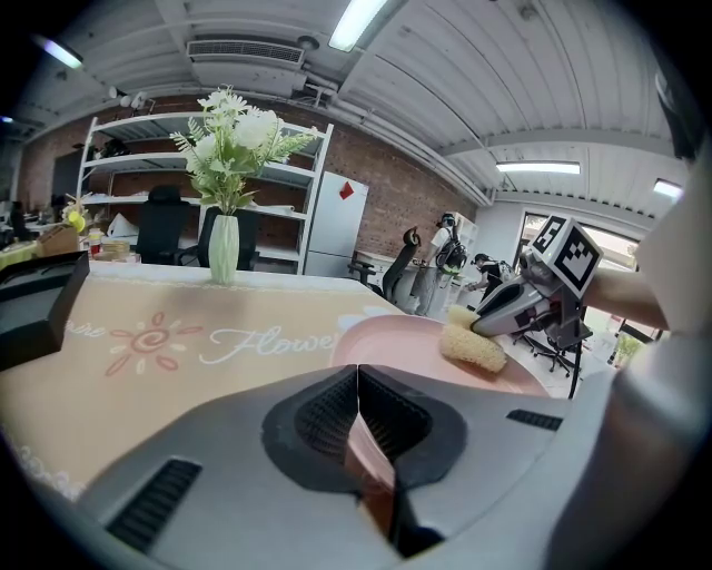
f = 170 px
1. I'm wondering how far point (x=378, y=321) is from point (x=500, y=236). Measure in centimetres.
438.7 cm.
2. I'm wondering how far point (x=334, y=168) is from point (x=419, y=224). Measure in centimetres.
179.5 cm.
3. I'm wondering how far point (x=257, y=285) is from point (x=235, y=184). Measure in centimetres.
18.9 cm.
